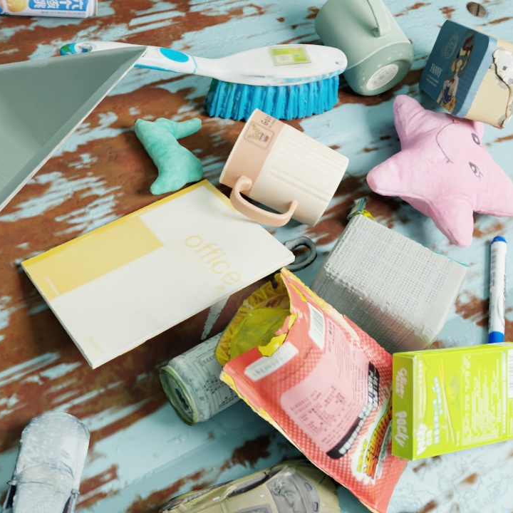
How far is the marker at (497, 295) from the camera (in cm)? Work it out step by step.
Edge pixels: (499, 236), (496, 342)
Real span across the line of sight ≈ 11.0 cm
Span in pixels = √((499 - 496)² + (342 - 236)²) = 106 px
Focal length ≈ 650 px
Distance from the camera = focal length · real span / span in pixels = 650 · 11.0 / 106 = 67.5 cm
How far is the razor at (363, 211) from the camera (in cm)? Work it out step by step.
Edge pixels: (346, 216), (468, 266)
Real span across the line of sight ≈ 13.6 cm
Span in pixels = √((468 - 346)² + (266 - 216)²) = 132 px
Distance from the camera = focal length · real span / span in pixels = 650 · 13.6 / 132 = 67.0 cm
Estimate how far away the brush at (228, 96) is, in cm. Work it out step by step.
Edge pixels: (60, 53), (344, 55)
Real span across the line of sight ≈ 29.5 cm
Span in pixels = √((344 - 60)² + (55 - 53)²) = 284 px
Distance from the camera = focal length · real span / span in pixels = 650 · 29.5 / 284 = 67.5 cm
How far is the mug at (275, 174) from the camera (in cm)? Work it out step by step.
Edge pixels: (231, 149), (328, 204)
Real span across the line of sight ≈ 11.0 cm
Span in pixels = √((328 - 231)² + (204 - 149)²) = 112 px
Distance from the camera = focal length · real span / span in pixels = 650 · 11.0 / 112 = 63.8 cm
